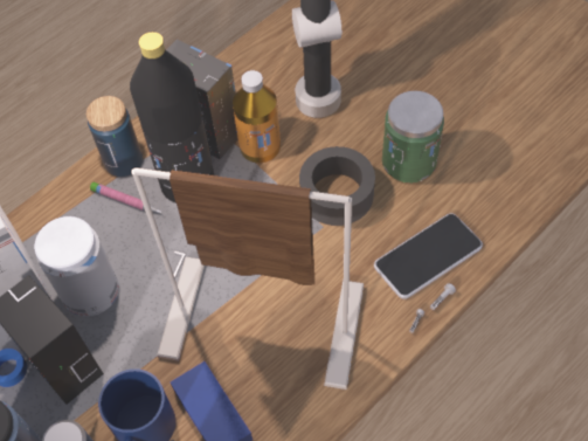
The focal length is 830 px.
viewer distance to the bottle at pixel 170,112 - 111.2 cm
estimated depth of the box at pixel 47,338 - 100.5 cm
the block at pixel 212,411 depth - 108.6 cm
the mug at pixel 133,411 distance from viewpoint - 111.8 cm
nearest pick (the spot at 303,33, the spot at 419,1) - the spot at 303,33
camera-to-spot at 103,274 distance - 114.3 cm
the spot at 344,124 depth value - 137.0 cm
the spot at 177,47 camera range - 125.2 cm
